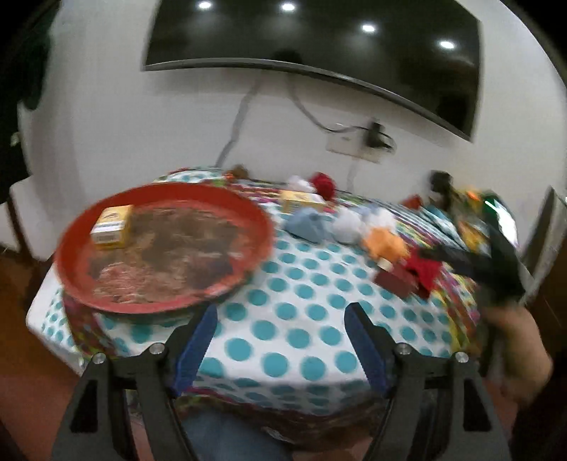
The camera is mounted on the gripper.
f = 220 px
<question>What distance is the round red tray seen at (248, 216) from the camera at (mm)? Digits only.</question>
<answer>365</answer>
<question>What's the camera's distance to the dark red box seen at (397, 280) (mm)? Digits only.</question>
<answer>263</answer>
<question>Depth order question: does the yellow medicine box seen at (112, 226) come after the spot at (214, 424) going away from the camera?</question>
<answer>Yes</answer>
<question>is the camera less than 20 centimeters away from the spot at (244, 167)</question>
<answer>No</answer>
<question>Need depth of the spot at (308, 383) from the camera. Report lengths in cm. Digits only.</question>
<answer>16.5</answer>
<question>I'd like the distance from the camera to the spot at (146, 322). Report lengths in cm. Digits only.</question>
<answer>17.4</answer>
